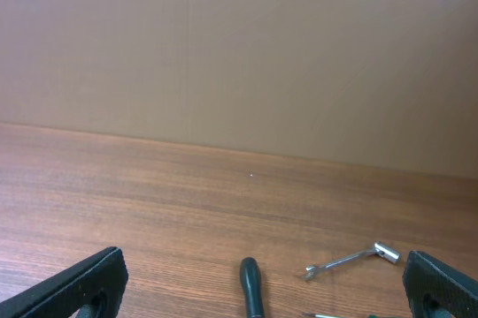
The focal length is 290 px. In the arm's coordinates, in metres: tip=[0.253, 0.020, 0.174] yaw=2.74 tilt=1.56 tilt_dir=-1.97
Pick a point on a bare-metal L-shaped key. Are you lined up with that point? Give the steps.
Bare-metal L-shaped key: pixel (380, 250)
Where the gripper would land if lowered straight down: below the image
Offset right in the image: about 0.167 m
Offset up in the image: about 0.219 m
Image right, in the arm's axes = (cos(yaw), sin(yaw)) = (cos(2.74), sin(2.74)) = (-0.920, 0.391)
Image up, in the arm's axes = (-sin(yaw), cos(yaw)) = (-0.391, -0.920)
Move = offset right * image right + offset up * image up = 0.167 * (-0.920, 0.391) + 0.219 * (-0.391, -0.920) = (-0.239, -0.136) m
Target = tip + move = (0.253, 0.020) + (-0.239, -0.136) = (0.014, -0.116) m
Distance to move = sqrt((-0.239)^2 + (-0.136)^2) = 0.275 m
Lined up (within 0.02 m)? 0.275 >= 0.02, so no
